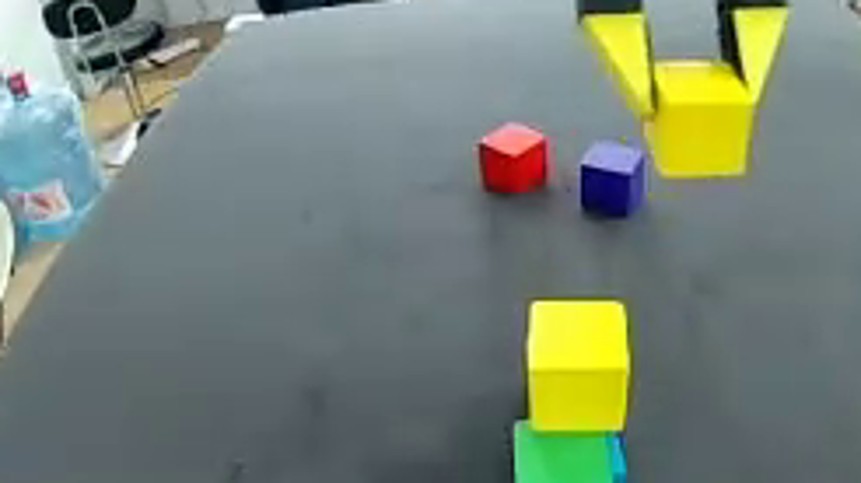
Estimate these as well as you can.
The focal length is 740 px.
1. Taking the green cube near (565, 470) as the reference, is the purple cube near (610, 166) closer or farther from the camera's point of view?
Farther.
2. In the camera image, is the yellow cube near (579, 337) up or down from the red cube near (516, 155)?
Down.
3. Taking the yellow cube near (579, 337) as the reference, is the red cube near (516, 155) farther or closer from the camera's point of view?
Farther.
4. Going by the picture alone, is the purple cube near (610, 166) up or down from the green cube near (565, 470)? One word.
Up.
